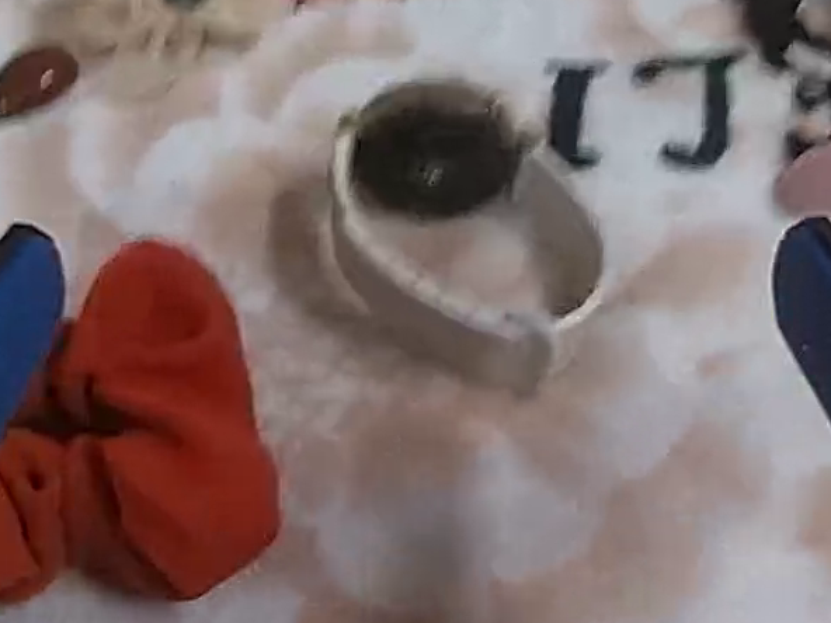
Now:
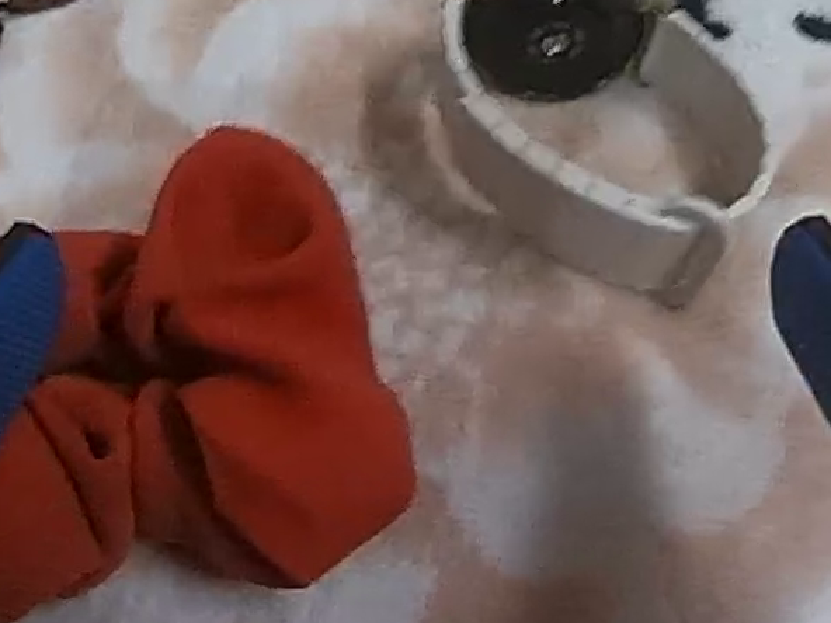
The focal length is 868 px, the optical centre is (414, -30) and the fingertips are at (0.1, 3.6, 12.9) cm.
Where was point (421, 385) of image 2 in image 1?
[300, 450]
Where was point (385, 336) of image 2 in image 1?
[272, 409]
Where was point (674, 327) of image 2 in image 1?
[519, 413]
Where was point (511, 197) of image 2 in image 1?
[381, 302]
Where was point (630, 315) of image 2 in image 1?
[480, 402]
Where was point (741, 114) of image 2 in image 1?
[586, 241]
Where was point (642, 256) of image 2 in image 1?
[489, 356]
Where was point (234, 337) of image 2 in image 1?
[146, 403]
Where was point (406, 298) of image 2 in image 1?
[294, 380]
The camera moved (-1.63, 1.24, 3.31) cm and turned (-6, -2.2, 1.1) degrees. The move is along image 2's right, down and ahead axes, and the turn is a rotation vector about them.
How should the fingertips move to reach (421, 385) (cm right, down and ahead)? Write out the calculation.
Match in image 1: (300, 450)
Lens distortion: too large to triangulate
Depth by eye ≈ 13.5 cm
Right of the camera ≈ 0.1 cm
Down from the camera ≈ 7.0 cm
From the fingertips = (right, down, depth) - fingertips = (0.1, 7.0, 13.5) - (0.1, 3.6, 12.9) = (0.0, 3.4, 0.6) cm
Is that point where the fingertips would close? no
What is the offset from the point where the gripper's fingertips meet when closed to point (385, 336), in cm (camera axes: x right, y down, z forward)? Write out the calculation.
Match in image 1: (272, 409)
Lens distortion: too large to triangulate
Depth by eye ≈ 14.4 cm
Right of the camera ≈ -0.5 cm
Down from the camera ≈ 6.5 cm
From the fingertips = (right, down, depth) - fingertips = (-0.5, 6.5, 14.4) - (0.1, 3.6, 12.9) = (-0.6, 2.9, 1.5) cm
Is that point where the fingertips would close? no
